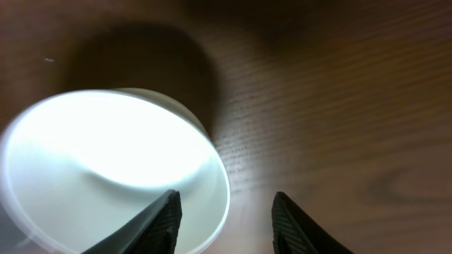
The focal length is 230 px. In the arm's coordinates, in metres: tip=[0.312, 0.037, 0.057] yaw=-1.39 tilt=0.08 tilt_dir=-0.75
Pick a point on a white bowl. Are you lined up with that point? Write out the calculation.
White bowl: pixel (102, 147)
Where the gripper would land: (218, 140)
Offset right in the picture: about -0.078 m
Offset up in the picture: about -0.004 m
Picture right, in the arm's axes = (cos(yaw), sin(yaw)) = (cos(-1.39), sin(-1.39)) = (0.180, -0.984)
Picture up, in the arm's axes = (-sin(yaw), cos(yaw)) = (0.984, 0.180)
Move = offset right * picture right + offset up * picture up = -0.078 * (0.180, -0.984) + (-0.004) * (0.984, 0.180) = (-0.018, 0.076) m
Goal = tip + move = (0.312, 0.037) + (-0.018, 0.076) = (0.294, 0.113) m
Distance to move = sqrt((-0.018)^2 + 0.076^2) = 0.078 m
Lined up (within 0.02 m)? 0.078 >= 0.02, so no
